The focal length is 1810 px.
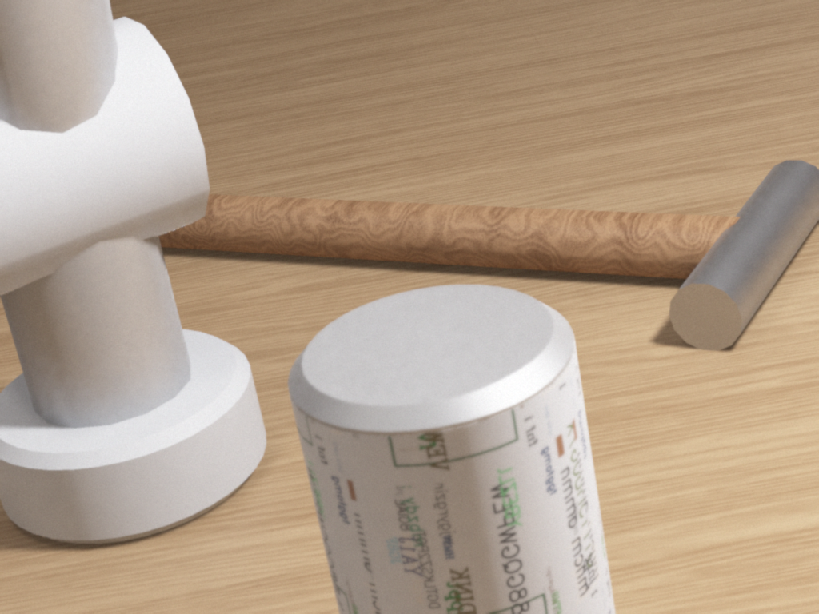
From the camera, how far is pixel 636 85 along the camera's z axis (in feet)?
2.95

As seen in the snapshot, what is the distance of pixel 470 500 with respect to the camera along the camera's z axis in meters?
0.39

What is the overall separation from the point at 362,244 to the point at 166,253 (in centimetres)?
10.9

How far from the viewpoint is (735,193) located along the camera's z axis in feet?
2.50

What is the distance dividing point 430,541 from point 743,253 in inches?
11.31

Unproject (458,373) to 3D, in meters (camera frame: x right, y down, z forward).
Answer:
(0.011, 0.015, 0.394)

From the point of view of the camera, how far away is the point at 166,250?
812mm

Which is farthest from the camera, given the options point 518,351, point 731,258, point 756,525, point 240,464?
point 731,258

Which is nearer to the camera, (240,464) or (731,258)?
(240,464)

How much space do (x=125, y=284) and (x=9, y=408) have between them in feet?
0.24

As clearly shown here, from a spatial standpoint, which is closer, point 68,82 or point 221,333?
point 68,82

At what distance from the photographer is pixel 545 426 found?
39.3 centimetres

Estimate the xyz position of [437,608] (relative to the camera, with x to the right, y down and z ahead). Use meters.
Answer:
(0.006, 0.067, 0.403)

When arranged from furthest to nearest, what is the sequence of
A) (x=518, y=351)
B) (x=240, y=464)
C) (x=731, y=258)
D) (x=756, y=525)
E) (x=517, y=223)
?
(x=517, y=223) → (x=731, y=258) → (x=240, y=464) → (x=756, y=525) → (x=518, y=351)

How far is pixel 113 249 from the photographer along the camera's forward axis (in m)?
0.57

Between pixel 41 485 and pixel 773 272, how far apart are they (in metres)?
0.27

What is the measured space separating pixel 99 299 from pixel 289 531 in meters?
0.10

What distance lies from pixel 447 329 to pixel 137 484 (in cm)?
19.9

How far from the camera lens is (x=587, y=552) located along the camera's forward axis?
41.5cm

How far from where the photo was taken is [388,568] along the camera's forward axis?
0.40 meters

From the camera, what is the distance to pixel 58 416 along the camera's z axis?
59.5cm

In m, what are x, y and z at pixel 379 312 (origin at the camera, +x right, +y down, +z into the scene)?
(-0.007, 0.001, 0.428)

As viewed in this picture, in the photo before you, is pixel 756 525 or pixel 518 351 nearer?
pixel 518 351
